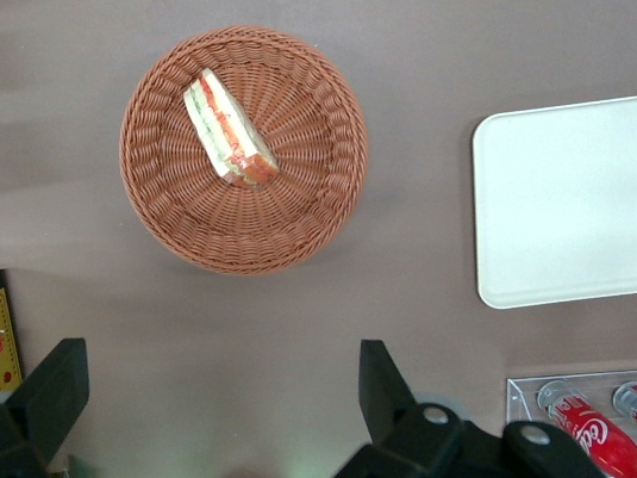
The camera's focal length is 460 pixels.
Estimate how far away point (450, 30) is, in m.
0.568
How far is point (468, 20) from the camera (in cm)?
56.5
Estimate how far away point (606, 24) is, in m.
0.564
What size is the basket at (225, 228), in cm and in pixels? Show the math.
True size ≈ 29.3 cm
Edges: (243, 26), (243, 274)
Size in the image = 274 − 26 = 248 px
